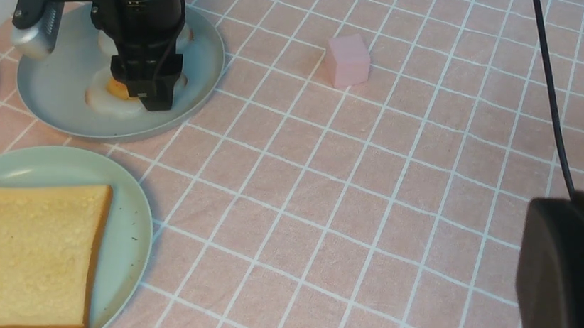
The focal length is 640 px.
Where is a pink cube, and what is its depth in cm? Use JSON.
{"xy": [348, 52], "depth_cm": 63.8}
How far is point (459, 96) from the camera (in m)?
0.657
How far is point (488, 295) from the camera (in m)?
0.503
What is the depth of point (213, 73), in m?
0.644
